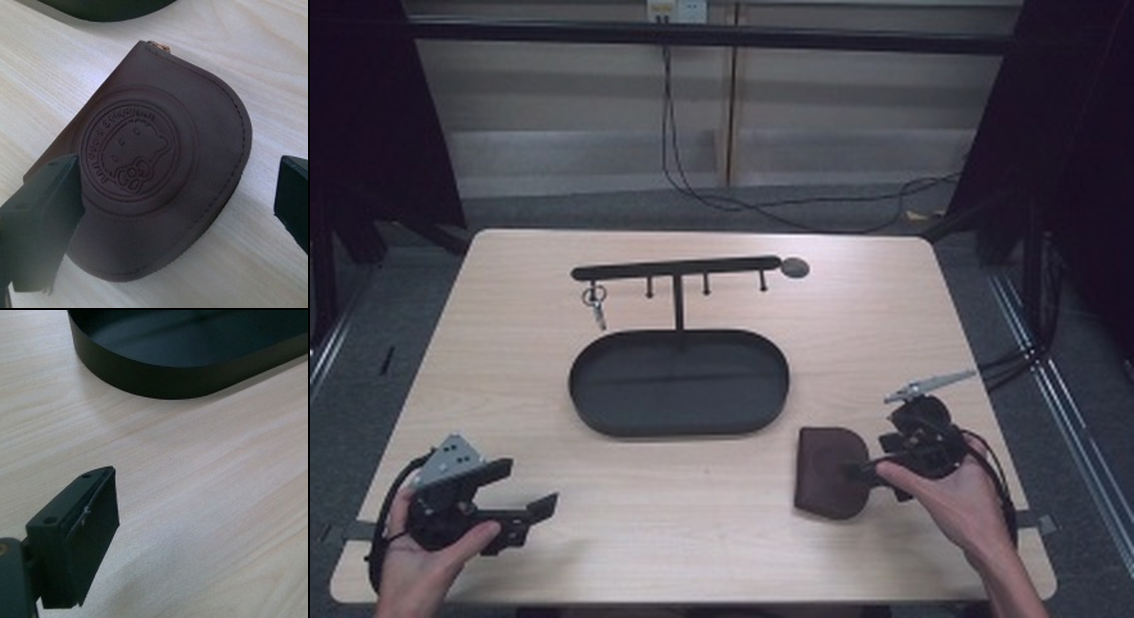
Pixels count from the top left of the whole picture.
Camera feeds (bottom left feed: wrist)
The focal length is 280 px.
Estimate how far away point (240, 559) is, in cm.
15.0
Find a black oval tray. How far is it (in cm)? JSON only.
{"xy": [191, 371], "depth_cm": 18.8}
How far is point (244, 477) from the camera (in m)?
0.18
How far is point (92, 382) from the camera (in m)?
0.20
